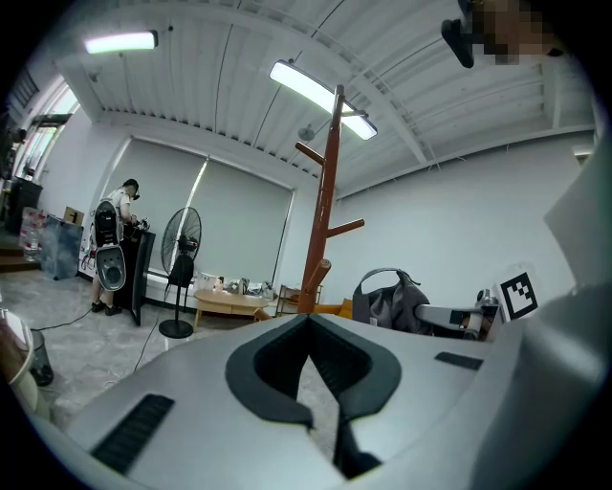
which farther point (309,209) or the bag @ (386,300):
point (309,209)
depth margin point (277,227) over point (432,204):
3.8 ft
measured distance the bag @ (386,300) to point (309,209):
8.9 ft
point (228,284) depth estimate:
7.0 ft
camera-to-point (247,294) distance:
7.2 ft
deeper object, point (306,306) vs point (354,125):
point (354,125)
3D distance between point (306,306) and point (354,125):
5.5 ft
